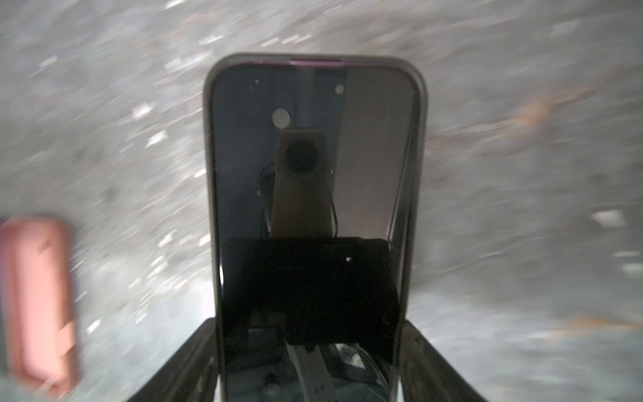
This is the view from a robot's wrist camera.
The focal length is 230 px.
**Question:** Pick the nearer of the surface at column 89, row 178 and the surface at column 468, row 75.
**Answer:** the surface at column 468, row 75

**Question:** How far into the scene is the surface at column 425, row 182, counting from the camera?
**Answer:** about 125 millimeters

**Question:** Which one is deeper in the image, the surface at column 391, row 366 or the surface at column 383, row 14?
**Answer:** the surface at column 383, row 14

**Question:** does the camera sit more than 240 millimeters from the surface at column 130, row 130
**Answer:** no

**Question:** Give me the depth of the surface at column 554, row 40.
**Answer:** about 107 millimeters

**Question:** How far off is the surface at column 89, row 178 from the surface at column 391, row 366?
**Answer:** about 251 millimeters

